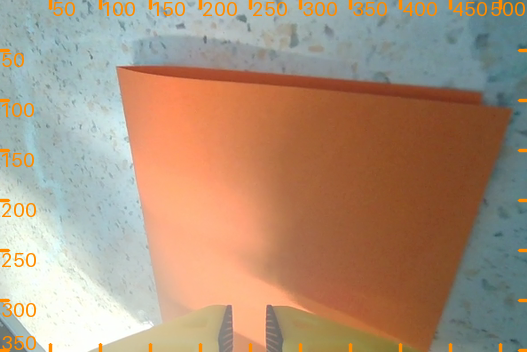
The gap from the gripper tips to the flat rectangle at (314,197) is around 3.8 centimetres.
